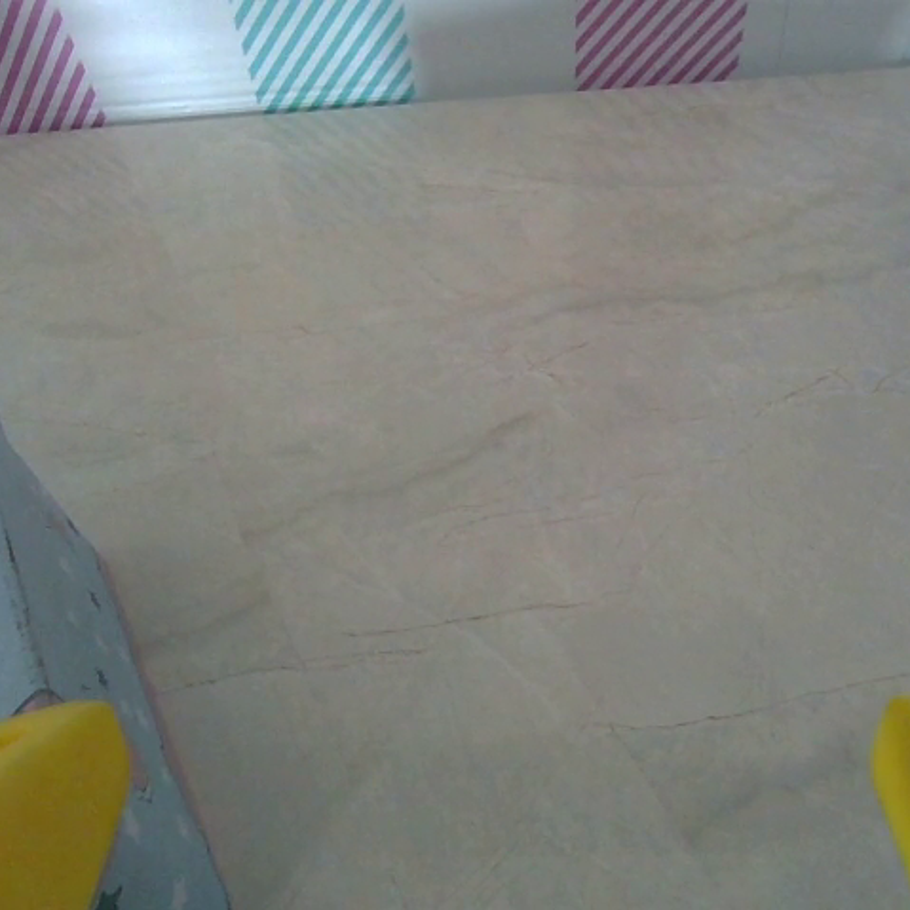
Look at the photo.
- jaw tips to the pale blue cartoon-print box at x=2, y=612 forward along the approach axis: 2.3 centimetres.
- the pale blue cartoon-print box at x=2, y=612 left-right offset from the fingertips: Left: 7.5 centimetres.
